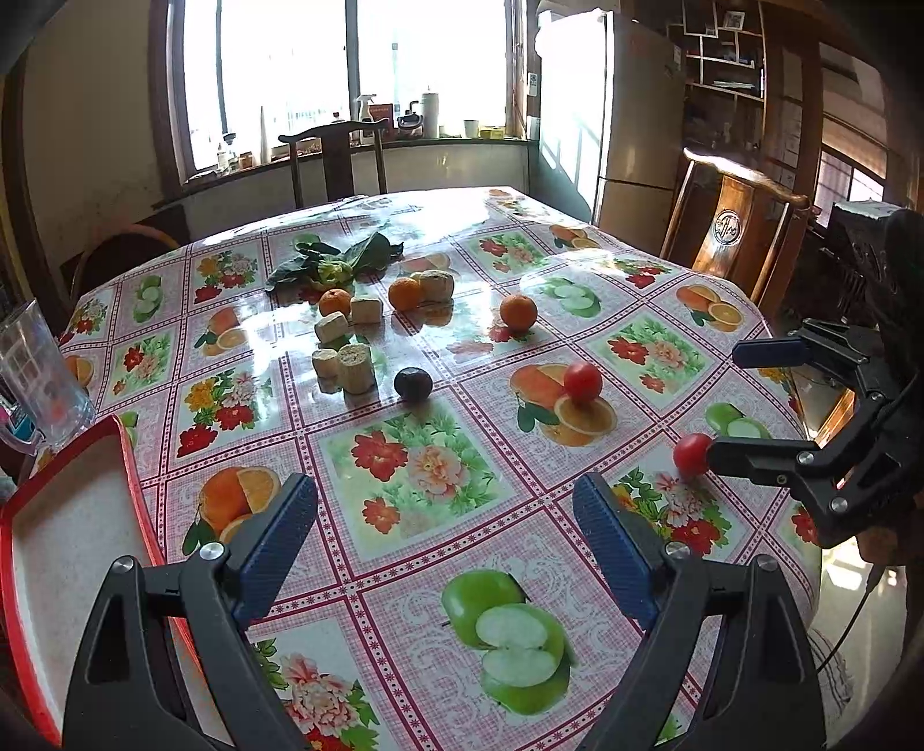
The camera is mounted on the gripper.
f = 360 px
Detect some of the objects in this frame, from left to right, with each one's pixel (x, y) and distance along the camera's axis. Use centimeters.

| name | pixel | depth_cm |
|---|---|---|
| orange fruit | [222, 498] | 19.6 |
| orange fruit | [226, 318] | 35.9 |
| orange fruit | [232, 338] | 33.3 |
| orange fruit | [259, 486] | 20.7 |
| beige cut vegetable chunk | [325, 361] | 27.7 |
| orange fruit | [333, 300] | 33.7 |
| wooden chair | [335, 137] | 117.5 |
| beige cut vegetable chunk | [335, 325] | 31.7 |
| beige cut vegetable chunk | [357, 376] | 25.9 |
| beige cut vegetable chunk | [365, 309] | 33.6 |
| orange fruit | [405, 294] | 34.9 |
| dark round fruit | [412, 384] | 25.7 |
| beige cut vegetable chunk | [438, 286] | 36.3 |
| orange fruit | [519, 312] | 32.3 |
| red tomato | [582, 380] | 24.9 |

